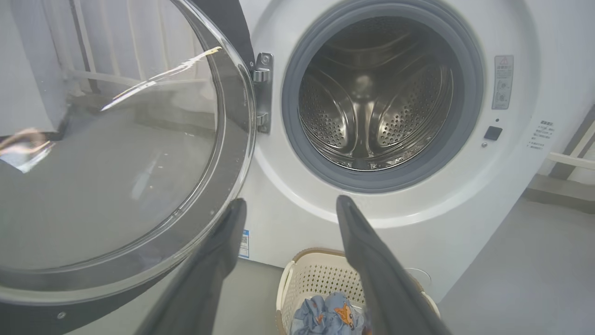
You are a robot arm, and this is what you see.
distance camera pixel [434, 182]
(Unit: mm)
444 mm
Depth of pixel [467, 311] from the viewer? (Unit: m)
0.599 m
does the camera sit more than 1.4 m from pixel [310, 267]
No
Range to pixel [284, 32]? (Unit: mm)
366 mm
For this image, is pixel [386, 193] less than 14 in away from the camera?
No
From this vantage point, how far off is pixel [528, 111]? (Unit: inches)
13.5 in
